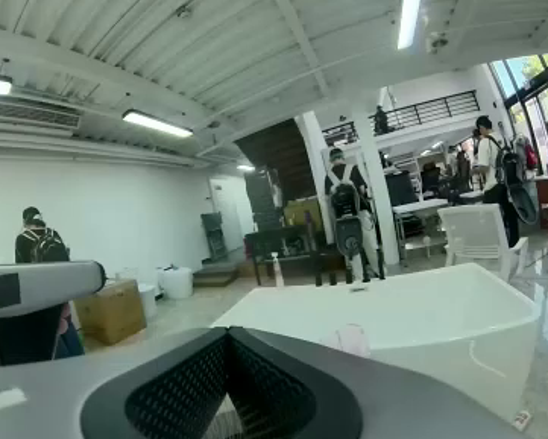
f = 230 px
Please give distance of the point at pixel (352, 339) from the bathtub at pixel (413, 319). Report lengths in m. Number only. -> 0.31
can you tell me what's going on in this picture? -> a few people wearing backpacks are standing around a big white workshop-like room, with a white tub in front of the camera.
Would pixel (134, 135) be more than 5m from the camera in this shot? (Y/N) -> N
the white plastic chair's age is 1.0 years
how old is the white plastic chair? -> 1.0 years
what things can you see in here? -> bathtub, plastic chair, cardboard box, people with backpacks, ceiling lights, railing
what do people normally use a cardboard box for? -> it's used for packing, storing or shipping things.
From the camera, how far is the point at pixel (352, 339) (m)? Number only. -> 0.80
